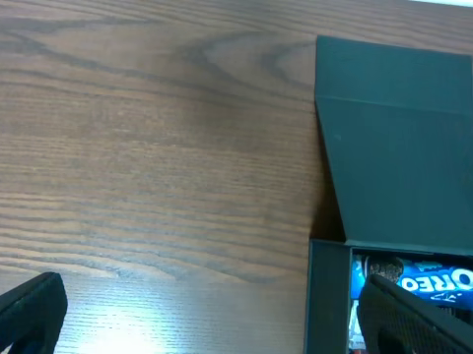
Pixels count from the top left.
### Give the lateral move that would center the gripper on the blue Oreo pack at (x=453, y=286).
Right: 23.8 centimetres

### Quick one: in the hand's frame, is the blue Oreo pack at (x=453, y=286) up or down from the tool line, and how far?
Down: 16.0 centimetres

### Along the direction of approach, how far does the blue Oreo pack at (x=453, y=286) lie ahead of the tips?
About 16.1 centimetres

